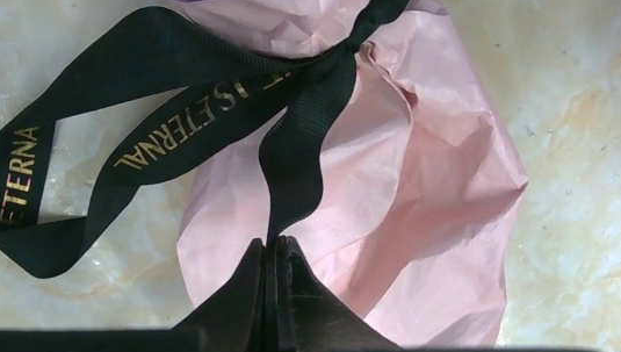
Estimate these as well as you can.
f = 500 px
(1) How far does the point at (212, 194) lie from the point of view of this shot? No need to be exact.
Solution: 17 centimetres
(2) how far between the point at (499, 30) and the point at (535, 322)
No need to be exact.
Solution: 18 centimetres
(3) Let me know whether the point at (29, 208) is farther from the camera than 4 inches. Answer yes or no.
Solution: Yes
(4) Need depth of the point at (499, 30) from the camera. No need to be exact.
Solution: 24 centimetres
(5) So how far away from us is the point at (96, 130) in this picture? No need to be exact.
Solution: 21 centimetres
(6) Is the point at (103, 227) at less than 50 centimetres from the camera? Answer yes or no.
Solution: Yes
